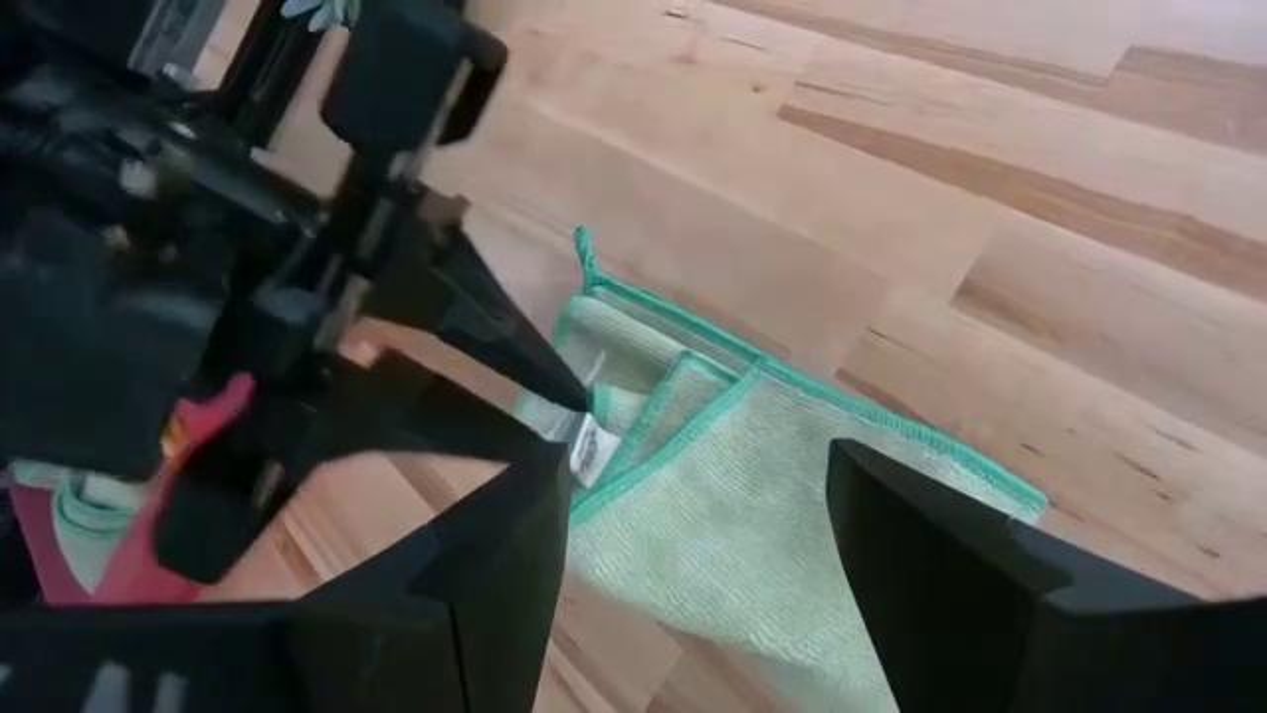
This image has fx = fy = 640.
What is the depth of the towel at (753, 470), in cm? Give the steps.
True size ≈ 12.4 cm
Opposite edges: (667, 622), (807, 376)
Size in pixels = √((807 - 667)² + (622 - 376)²) = 283 px
Depth = focal length · true size / size in pixels = 640 · 12.4 / 283 = 28.0 cm
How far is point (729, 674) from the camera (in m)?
0.265
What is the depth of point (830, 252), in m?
0.279
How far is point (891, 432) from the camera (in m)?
0.251
